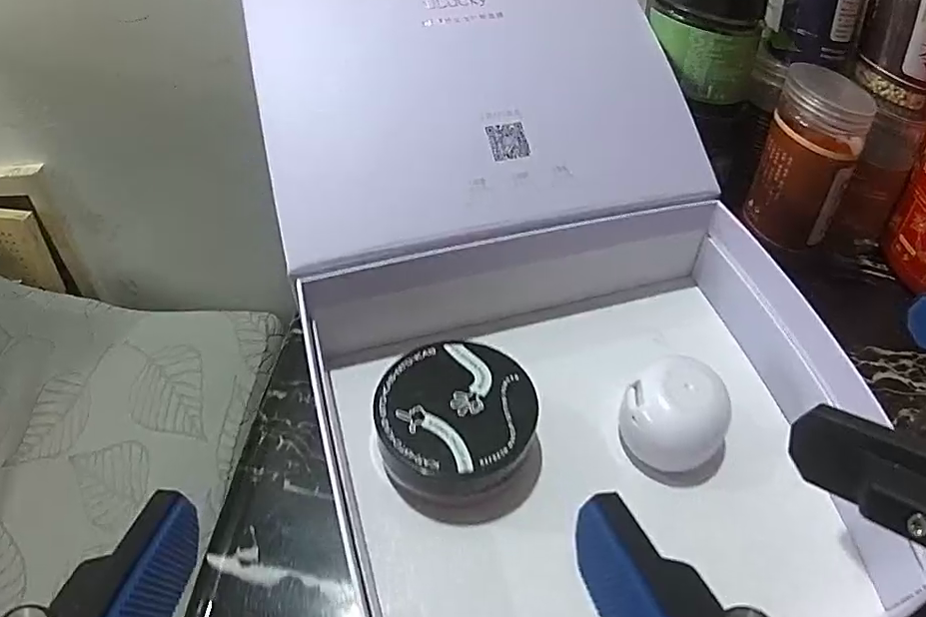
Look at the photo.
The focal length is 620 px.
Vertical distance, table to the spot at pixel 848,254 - 0 millimeters
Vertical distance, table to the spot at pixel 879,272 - 0 millimeters
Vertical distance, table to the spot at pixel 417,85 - 107 millimeters
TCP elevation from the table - 123 millimeters
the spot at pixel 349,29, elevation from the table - 129 millimeters
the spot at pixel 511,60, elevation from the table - 112 millimeters
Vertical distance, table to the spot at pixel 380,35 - 125 millimeters
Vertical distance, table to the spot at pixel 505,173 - 79 millimeters
